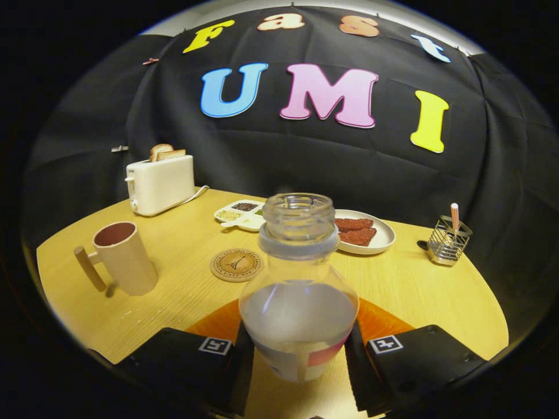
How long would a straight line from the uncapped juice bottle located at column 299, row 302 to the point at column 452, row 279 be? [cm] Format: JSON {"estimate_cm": 37.6}
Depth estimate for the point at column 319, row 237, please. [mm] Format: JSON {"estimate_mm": 78}
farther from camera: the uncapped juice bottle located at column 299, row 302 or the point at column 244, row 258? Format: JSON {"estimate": "point at column 244, row 258"}
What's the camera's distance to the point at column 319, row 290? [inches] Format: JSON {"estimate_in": 3.3}
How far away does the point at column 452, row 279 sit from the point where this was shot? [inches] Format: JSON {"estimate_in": 9.1}
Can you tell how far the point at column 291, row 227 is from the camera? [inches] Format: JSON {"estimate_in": 3.0}
